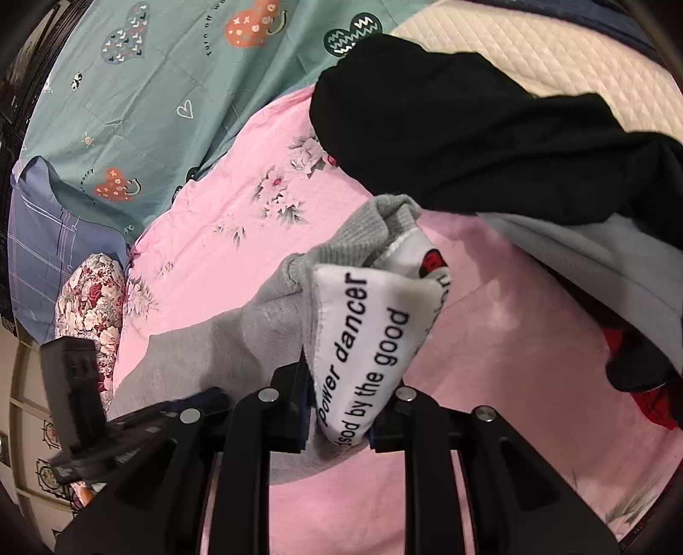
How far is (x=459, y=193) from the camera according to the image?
18.4cm

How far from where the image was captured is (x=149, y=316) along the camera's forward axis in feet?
1.539

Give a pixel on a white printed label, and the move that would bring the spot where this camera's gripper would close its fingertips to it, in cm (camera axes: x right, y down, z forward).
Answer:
(363, 337), offset (0.5, -2.2, -6.6)

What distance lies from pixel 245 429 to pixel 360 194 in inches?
10.73

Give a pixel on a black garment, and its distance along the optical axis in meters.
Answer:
(470, 128), 0.169 meters

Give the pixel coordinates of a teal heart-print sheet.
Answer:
[150, 86]

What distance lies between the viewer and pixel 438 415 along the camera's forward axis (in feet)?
0.226

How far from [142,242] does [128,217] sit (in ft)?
0.504

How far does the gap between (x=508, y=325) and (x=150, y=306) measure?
62.7 cm

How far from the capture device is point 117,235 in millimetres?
582

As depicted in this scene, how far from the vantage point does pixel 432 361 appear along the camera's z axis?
0.169m

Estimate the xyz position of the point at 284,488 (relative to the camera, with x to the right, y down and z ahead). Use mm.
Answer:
(-45, 175, 166)

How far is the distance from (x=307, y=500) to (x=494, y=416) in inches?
6.82

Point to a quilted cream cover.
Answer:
(555, 56)

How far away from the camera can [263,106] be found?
48.9 centimetres

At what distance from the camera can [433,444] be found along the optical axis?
0.188 ft

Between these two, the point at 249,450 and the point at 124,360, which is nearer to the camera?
the point at 249,450

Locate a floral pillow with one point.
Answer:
[92, 308]

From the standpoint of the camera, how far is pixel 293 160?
39.2 cm

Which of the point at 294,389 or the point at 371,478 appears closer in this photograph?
the point at 294,389

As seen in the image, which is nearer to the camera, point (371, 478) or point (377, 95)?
point (371, 478)

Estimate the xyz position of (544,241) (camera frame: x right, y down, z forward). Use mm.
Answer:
(126, -23, 126)
